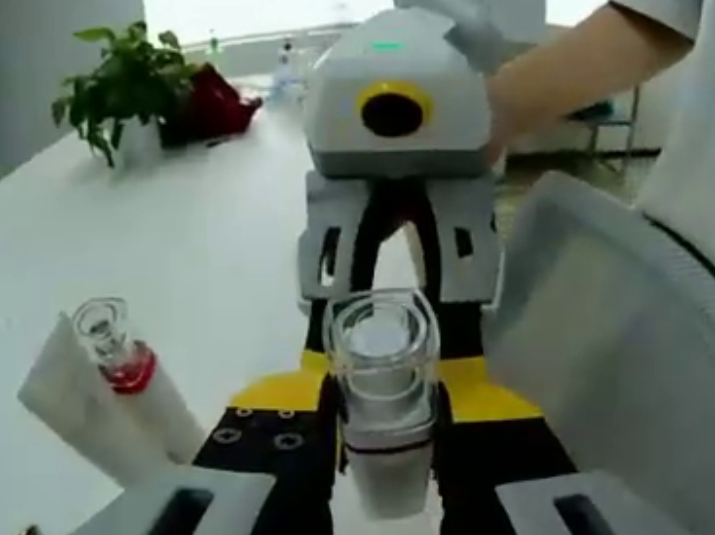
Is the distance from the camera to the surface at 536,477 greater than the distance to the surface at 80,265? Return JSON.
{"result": false}
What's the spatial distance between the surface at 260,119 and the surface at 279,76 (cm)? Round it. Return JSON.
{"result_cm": 27}
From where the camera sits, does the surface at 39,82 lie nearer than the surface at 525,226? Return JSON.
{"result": false}
